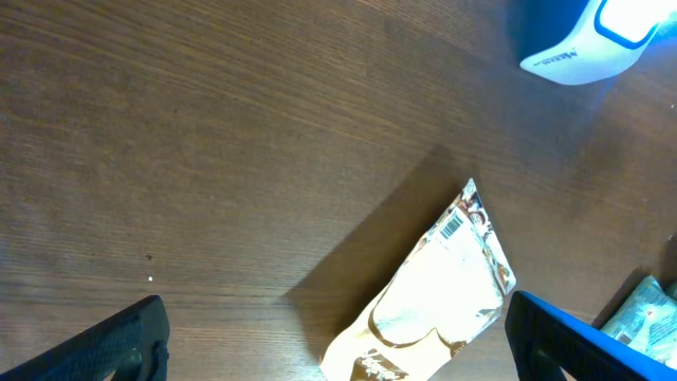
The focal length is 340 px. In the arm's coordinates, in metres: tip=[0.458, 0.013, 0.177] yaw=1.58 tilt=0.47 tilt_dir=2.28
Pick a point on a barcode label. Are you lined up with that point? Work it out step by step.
Barcode label: pixel (455, 222)
Going straight down, the gripper lands at: (252, 197)
Error right in the picture ~ 0.183 m
Error up in the picture ~ -0.032 m
Picture right, in the arm's axes = (cos(yaw), sin(yaw)) = (cos(1.58), sin(1.58)) = (-0.009, 1.000)
Picture up, in the arm's axes = (-sin(yaw), cos(yaw)) = (-1.000, -0.009)
Move = error right * picture right + error up * picture up = 0.183 * (-0.009, 1.000) + (-0.032) * (-1.000, -0.009) = (0.030, 0.183) m
New position = tip + move = (0.458, 0.013) + (0.030, 0.183) = (0.488, 0.196) m
Distance to move = sqrt(0.030**2 + 0.183**2) = 0.185 m
Lined up (within 0.02 m)? 0.185 >= 0.02, so no
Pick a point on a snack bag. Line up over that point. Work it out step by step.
Snack bag: pixel (438, 305)
Going straight down, the gripper lands at: (252, 197)
Error right in the picture ~ 0.164 m
Error up in the picture ~ -0.109 m
Picture right, in the arm's axes = (cos(yaw), sin(yaw)) = (cos(1.58), sin(1.58)) = (-0.009, 1.000)
Picture up, in the arm's axes = (-sin(yaw), cos(yaw)) = (-1.000, -0.009)
Move = error right * picture right + error up * picture up = 0.164 * (-0.009, 1.000) + (-0.109) * (-1.000, -0.009) = (0.108, 0.165) m
New position = tip + move = (0.458, 0.013) + (0.108, 0.165) = (0.566, 0.178) m
Distance to move = sqrt(0.108**2 + 0.165**2) = 0.197 m
Already lined up (within 0.02 m)? 0.197 >= 0.02, so no
